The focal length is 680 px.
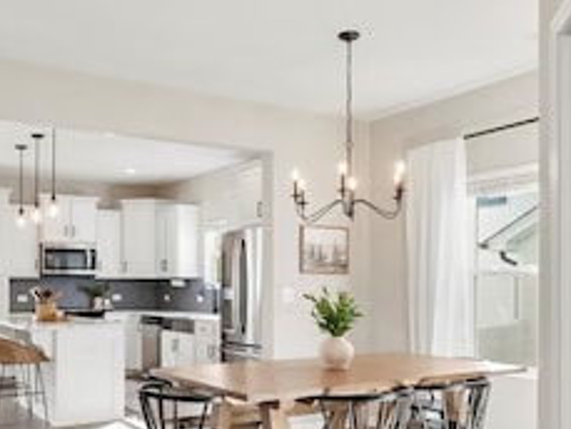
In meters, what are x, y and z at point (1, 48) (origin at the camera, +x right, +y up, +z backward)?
(-1.80, 1.03, -4.26)

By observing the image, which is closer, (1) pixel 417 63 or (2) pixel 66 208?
(1) pixel 417 63

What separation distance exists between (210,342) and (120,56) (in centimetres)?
402

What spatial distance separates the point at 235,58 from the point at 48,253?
195 inches

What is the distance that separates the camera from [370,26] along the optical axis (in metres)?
4.15

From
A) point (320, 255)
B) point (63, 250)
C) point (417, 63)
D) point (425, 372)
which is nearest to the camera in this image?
point (425, 372)

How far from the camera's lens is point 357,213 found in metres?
6.33

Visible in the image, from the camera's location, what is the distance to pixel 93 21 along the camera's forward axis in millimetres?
3875

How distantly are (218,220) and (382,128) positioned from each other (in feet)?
10.9

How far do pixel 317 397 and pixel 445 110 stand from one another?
10.3 feet

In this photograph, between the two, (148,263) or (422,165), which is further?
(148,263)

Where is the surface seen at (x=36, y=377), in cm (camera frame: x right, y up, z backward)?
(-232, -152, -602)

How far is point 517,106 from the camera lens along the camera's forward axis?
5.12 meters

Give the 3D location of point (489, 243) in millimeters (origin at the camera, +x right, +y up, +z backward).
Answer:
(1565, -246, -5416)

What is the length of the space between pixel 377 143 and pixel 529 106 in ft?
4.99

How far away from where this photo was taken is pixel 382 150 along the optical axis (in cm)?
620

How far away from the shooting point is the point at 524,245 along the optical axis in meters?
5.21

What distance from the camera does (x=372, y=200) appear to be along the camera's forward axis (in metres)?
6.30

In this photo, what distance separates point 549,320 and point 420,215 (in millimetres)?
3345

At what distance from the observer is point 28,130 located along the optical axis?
6.42 meters

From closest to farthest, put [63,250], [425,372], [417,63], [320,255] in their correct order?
[425,372] → [417,63] → [320,255] → [63,250]

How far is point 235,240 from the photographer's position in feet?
22.5

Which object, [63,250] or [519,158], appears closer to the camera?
[519,158]
